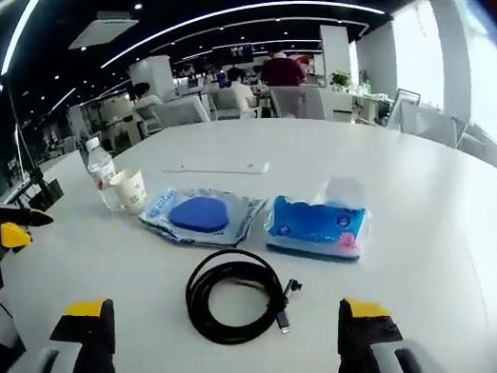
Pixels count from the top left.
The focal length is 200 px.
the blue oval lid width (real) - 4.4 inches
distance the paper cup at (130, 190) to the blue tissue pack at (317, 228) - 13.8 inches
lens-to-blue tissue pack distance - 9.9 inches
